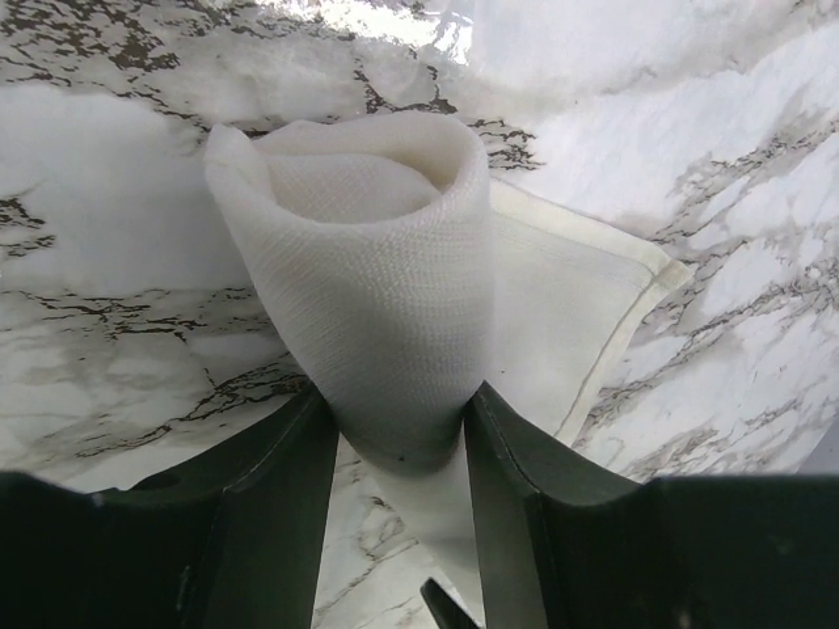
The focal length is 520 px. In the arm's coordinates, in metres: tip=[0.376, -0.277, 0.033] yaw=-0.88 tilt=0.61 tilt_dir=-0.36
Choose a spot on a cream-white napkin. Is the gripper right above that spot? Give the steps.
Cream-white napkin: at (414, 281)
Spot straight below the gripper: (401, 385)
Error right in the image ≈ -0.009 m (measured in the arm's xy plane; from this camera angle, the point appears right of the landing spot)
Error up in the image ≈ 0.049 m
Image right, in the arm's axes = (cos(yaw), sin(yaw)) = (cos(-0.88), sin(-0.88)) = (0.637, -0.771)
Image up, in the arm's axes = (-sin(yaw), cos(yaw)) = (0.771, 0.637)
Move = error right × image right + error up × image up = -0.009 × (0.637, -0.771) + 0.049 × (0.771, 0.637) = (0.032, 0.038) m
New position = tip + move = (0.376, -0.277) + (0.032, 0.038) = (0.408, -0.239) m
Distance to move = √(0.032² + 0.038²) = 0.050 m
Lined up (within 0.02 m)? 0.050 ≥ 0.02, so no
